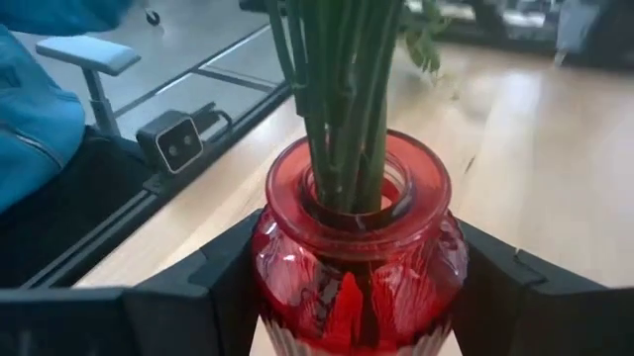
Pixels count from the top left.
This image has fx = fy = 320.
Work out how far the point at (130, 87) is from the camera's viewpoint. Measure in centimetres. 213.8 centimeters
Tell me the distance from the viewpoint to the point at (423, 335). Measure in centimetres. 7.1 centimeters
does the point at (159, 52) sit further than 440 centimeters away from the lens nope
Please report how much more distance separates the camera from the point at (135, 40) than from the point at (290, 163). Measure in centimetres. 266.9 centimeters
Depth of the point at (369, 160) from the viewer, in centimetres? 6.8 centimeters
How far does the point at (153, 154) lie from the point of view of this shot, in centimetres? 27.9 centimeters
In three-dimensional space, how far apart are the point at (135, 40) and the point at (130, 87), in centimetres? 90.6 centimeters
